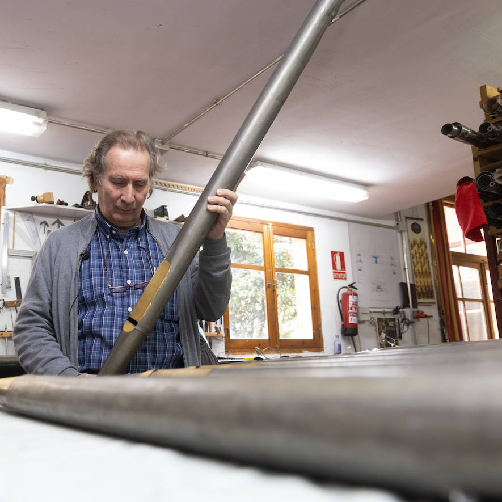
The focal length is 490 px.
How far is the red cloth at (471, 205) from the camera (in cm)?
293.6
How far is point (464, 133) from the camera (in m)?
2.346
